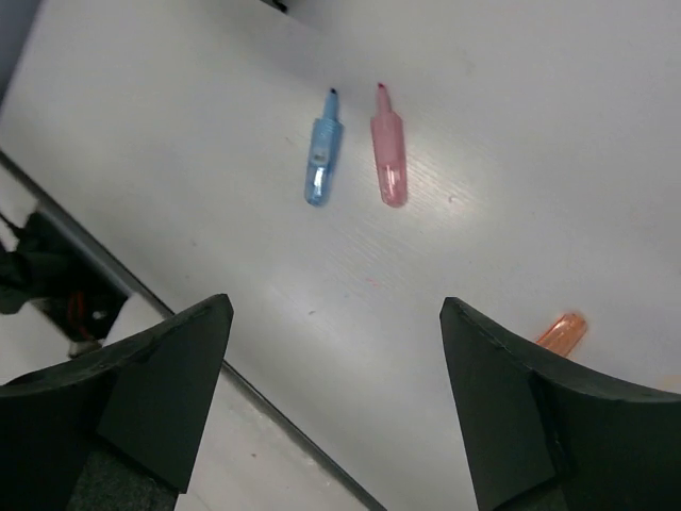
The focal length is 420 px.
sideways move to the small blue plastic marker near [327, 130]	left: 18 millimeters
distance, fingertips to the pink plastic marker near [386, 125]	273 millimeters
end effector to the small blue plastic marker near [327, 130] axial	265 millimeters
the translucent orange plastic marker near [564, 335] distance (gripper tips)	262 millimeters
